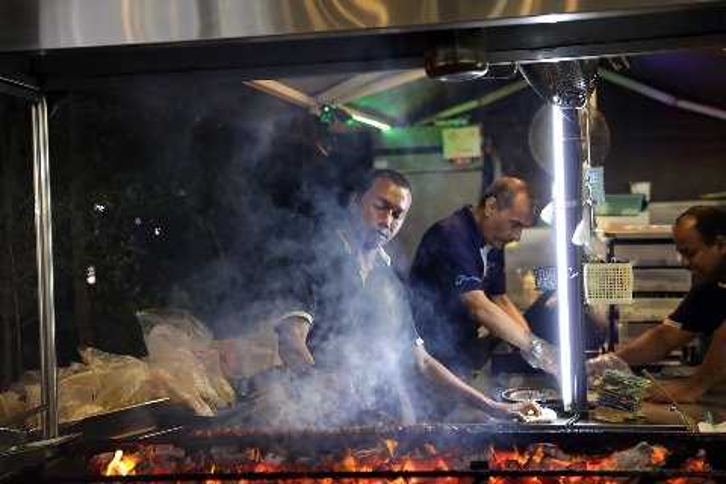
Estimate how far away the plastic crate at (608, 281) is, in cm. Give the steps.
Edges: (583, 283), (634, 283)
Actual size ≈ 21.8 cm
Size in the image = 634 - 583 = 51 px
Focal length ≈ 710 px
Distance = focal length · actual size / size in the image = 710 · 21.8 / 51 = 303.5 cm
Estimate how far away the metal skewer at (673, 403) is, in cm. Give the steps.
Edges: (645, 370), (697, 432)
Actual size ≈ 37.2 cm
Size in the image = √((697 - 645)² + (432 - 370)²) = 81 px
Distance = focal length · actual size / size in the image = 710 · 37.2 / 81 = 326.1 cm
